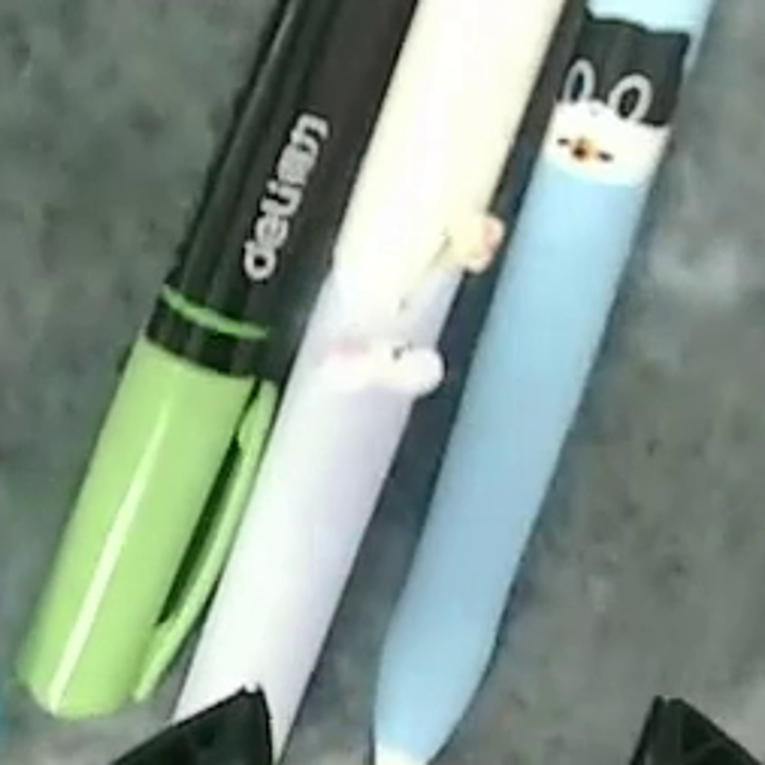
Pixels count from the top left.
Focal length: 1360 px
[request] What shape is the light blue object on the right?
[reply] Long and thin, narrowing at one end
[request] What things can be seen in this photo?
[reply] A black marker with a green cap, a cream and pale lilac pen, a light blue pen with a small animal face, and dark gripper tips, over a mottled grey surface.
[request] I need the width of the lime-green cap near 131,512. Reply in plain English.
[reply] I'd say 15mm.
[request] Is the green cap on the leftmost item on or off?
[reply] On
